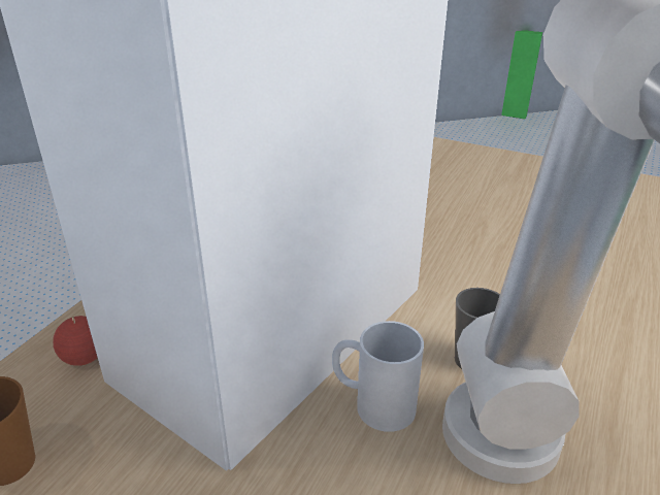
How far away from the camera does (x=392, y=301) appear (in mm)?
918

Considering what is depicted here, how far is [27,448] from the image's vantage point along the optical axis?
2.217 ft

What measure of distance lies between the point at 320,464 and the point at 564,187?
0.409 meters

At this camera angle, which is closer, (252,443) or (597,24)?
(597,24)

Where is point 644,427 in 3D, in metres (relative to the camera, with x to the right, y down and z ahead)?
(0.381, 0.219, 0.759)

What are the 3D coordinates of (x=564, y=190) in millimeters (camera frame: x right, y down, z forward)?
(200, -49, 530)

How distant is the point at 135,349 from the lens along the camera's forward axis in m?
0.700

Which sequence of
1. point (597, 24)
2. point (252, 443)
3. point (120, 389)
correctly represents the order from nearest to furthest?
point (597, 24) → point (252, 443) → point (120, 389)

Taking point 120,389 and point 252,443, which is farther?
point 120,389

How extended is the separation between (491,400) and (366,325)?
271mm

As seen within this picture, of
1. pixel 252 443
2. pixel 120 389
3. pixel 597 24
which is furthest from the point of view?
pixel 120 389

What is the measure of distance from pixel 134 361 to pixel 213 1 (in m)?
0.442

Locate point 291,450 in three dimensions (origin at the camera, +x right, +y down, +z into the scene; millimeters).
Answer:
(-46, 241, 722)

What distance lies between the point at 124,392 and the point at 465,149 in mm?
975

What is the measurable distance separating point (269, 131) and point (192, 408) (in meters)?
0.329

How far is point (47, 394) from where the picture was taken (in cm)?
79.0

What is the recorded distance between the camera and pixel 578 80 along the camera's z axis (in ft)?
1.570

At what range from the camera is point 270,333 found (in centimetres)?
66.9

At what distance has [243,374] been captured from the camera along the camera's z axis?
0.652 meters

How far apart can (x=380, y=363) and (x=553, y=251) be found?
234mm

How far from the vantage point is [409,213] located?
0.864 metres

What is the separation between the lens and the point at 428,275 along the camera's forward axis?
3.340 feet
